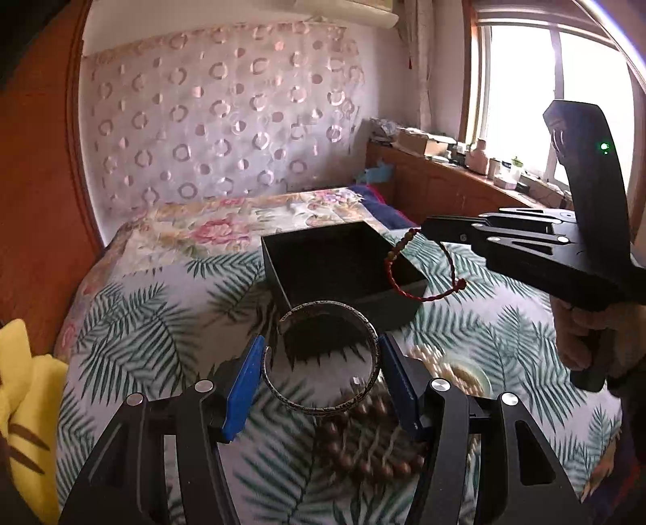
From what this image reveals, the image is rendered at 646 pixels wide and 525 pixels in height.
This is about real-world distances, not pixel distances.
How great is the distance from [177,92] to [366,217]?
1.667 m

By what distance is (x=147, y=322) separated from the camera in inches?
8.81

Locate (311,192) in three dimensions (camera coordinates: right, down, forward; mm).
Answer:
(-63, -480, 1405)

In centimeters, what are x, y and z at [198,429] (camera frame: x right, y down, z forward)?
(-3.4, 4.2, 5.2)

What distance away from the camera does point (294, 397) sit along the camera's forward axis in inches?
6.98

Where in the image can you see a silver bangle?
(323, 364)

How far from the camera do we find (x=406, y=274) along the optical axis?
0.234 m

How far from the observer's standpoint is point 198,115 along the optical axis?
140.6 cm

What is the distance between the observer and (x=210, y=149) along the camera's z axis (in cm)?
160.3

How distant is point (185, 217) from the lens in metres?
1.103

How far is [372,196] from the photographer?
1.382 metres

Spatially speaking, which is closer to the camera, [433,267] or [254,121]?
[433,267]

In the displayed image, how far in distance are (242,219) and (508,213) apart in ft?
3.623

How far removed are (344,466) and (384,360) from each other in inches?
3.62

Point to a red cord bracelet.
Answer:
(404, 259)

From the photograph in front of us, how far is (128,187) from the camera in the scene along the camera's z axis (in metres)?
1.447

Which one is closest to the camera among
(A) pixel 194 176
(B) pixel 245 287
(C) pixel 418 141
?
(B) pixel 245 287

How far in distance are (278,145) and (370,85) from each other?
1021mm

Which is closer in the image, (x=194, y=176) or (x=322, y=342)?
(x=322, y=342)
